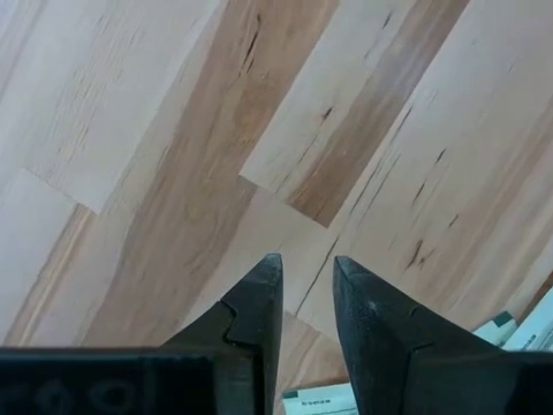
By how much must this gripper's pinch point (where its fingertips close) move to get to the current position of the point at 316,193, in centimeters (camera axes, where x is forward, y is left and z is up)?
(4.6, -0.6, 2.6)

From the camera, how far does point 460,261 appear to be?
0.153 m

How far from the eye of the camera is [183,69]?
15.7 centimetres

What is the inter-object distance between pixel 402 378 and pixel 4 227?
177 mm

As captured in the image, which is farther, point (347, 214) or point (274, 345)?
point (347, 214)

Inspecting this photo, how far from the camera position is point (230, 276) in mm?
160

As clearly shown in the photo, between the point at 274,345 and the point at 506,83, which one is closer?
the point at 274,345

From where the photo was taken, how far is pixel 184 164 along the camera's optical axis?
0.159 meters

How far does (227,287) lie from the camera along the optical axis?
160 millimetres

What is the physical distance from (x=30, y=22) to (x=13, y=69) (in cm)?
2.2

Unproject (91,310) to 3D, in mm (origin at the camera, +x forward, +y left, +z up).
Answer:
(165, 82, -46)

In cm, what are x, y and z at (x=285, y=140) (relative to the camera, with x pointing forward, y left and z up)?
(15.5, -0.4, 2.8)

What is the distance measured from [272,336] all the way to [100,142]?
0.122 metres

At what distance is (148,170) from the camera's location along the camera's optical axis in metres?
0.160

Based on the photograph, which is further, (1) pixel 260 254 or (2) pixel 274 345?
(1) pixel 260 254

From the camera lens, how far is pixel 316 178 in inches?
6.11

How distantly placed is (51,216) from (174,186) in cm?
5.8

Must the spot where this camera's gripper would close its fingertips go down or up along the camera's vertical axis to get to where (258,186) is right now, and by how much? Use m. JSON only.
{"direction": "up", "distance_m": 0.029}

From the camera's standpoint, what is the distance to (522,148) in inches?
5.85

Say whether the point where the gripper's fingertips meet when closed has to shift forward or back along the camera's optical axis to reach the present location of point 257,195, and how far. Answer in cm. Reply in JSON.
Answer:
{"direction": "forward", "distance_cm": 4.8}

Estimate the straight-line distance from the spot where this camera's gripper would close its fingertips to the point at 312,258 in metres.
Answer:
0.048

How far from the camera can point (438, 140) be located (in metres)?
0.151

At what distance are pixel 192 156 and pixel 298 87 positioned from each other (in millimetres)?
53

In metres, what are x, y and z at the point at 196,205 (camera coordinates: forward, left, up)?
(0.159, 0.034, 0.001)

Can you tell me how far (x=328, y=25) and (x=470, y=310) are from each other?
131 millimetres
